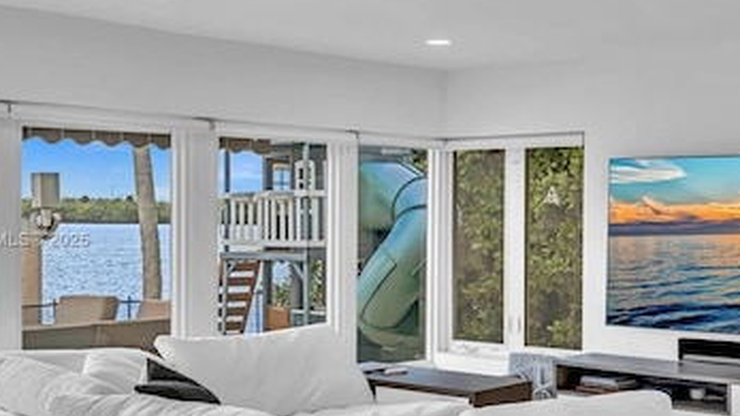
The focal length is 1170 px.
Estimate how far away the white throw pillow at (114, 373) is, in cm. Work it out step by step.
Edges: (81, 367), (146, 373)
Actual size ≈ 24.3 cm
Size in pixels = √((146 - 81)² + (373 - 367)²) = 65 px
Distance = focal length × actual size / size in pixels = 1170 × 24.3 / 65 = 437.4 cm
